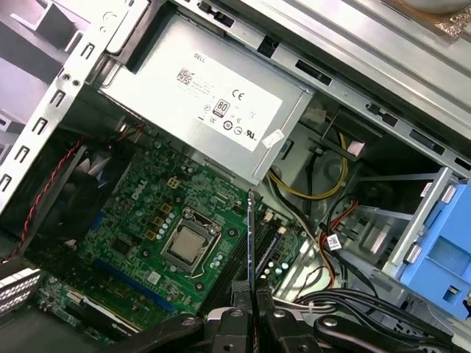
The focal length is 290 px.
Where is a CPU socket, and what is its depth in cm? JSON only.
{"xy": [195, 235], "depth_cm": 34.2}
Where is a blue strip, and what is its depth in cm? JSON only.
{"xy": [118, 275], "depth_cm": 33.7}
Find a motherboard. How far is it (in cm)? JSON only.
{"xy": [160, 254], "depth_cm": 34.6}
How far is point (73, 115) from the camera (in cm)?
20.9
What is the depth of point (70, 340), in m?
0.33
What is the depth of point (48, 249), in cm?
30.8
